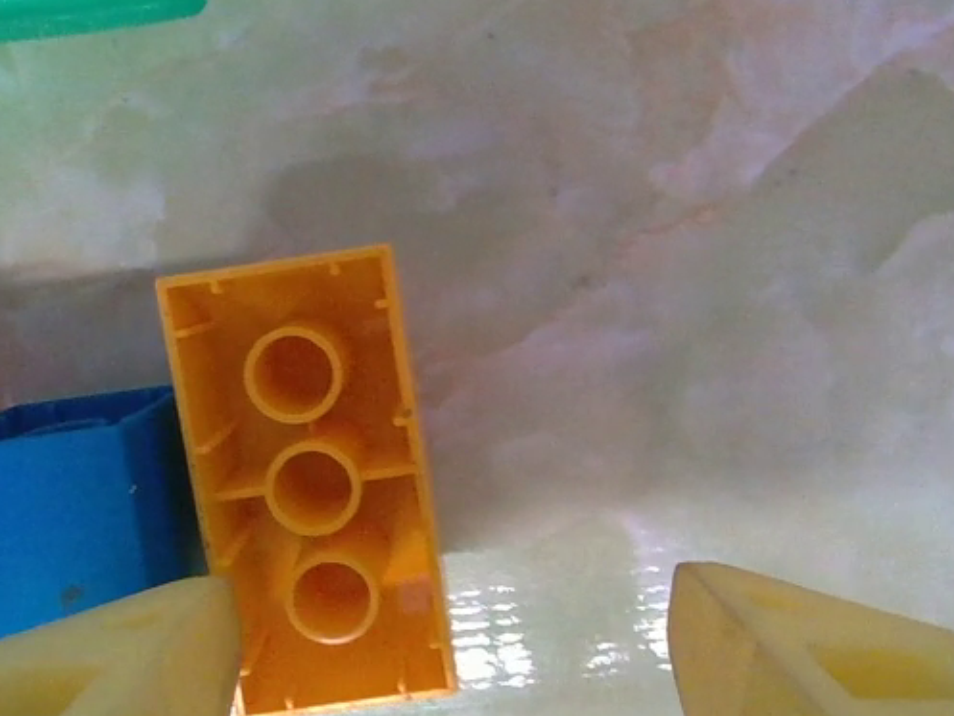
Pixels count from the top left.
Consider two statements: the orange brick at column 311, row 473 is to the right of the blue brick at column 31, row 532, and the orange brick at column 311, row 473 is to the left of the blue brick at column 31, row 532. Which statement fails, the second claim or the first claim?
the second claim
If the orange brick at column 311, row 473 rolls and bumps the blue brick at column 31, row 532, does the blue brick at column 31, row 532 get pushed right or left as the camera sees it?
left
